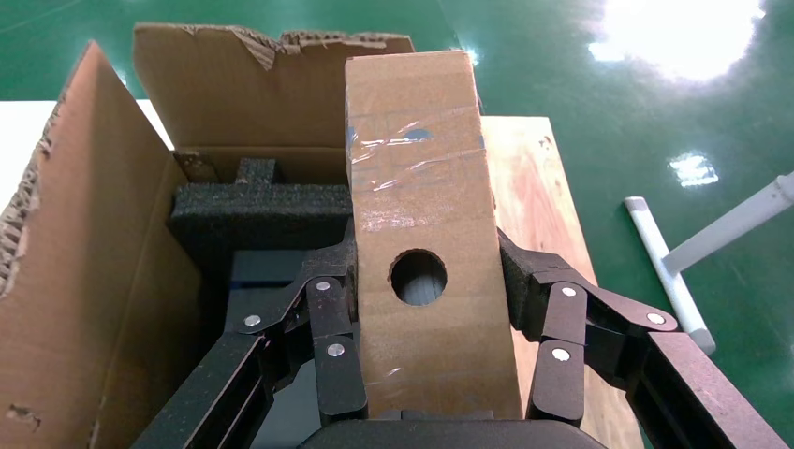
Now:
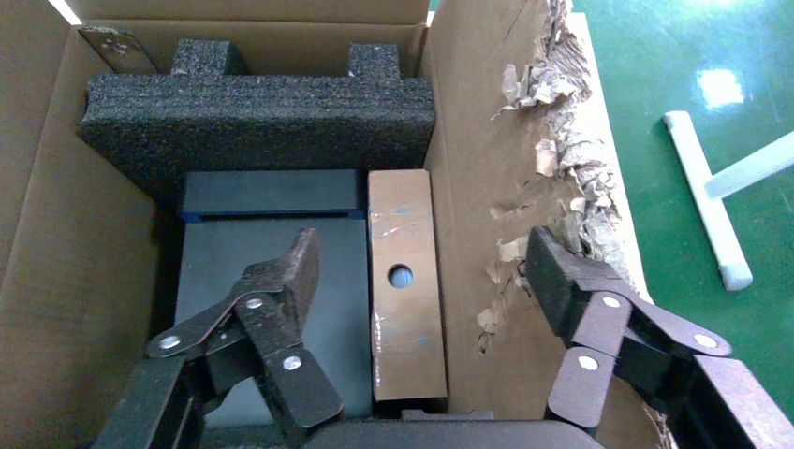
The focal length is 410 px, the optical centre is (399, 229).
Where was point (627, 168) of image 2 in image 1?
[593, 246]
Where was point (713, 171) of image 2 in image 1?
[670, 248]
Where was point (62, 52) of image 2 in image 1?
[163, 168]
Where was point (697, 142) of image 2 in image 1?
[654, 224]
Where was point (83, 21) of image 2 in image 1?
[177, 148]
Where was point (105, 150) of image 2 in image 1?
[180, 234]
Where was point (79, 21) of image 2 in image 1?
[174, 148]
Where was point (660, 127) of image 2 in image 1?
[622, 210]
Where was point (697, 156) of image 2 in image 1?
[655, 236]
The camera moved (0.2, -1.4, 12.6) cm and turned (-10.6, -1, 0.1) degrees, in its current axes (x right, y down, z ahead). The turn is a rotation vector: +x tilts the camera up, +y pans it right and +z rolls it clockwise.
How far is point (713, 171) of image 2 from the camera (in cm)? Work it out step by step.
In image 1: (670, 248)
Lens distortion: small
With the camera's turn undone = (670, 248) rotated by (10.6, 1, -0.1) degrees = (683, 171)
Shift in x = 683 - 713 = -30 px
Pixels from centre = 683 - 399 = 284 px
Depth = (focal length × move right - pixels from centre × move ahead) / shift = (410 × 0.2 - 284 × 12.6) / (-30) = (82 - 3578.4) / (-30) = -3496.4 / (-30) = 116.5 cm
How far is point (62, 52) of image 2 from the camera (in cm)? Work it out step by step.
In image 1: (163, 168)
Lens distortion: small
With the camera's turn undone = (163, 168) rotated by (10.6, 1, -0.1) degrees = (162, 89)
Shift in x = 162 - 62 = 100 px
Pixels from centre = 162 - 399 = -237 px
Depth = (focal length × move right - pixels from centre × move ahead) / shift = (410 × 0.2 - (-237) × 12.6) / 100 = (82 - (-2986.2)) / 100 = 3068.2 / 100 = 30.7 cm
